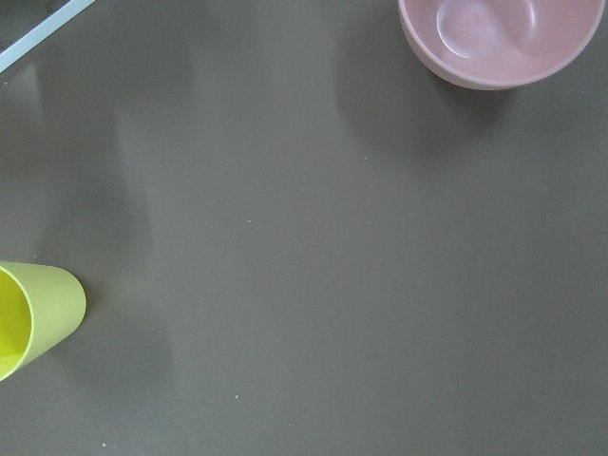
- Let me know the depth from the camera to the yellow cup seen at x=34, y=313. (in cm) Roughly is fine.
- roughly 26 cm
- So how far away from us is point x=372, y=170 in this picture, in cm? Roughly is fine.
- roughly 34 cm
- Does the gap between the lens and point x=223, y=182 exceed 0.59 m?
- no
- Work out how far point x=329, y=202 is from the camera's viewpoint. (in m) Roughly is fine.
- roughly 0.34 m
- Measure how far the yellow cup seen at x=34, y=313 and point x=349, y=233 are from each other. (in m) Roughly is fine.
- roughly 0.21 m
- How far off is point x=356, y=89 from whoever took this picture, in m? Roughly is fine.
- roughly 0.34 m
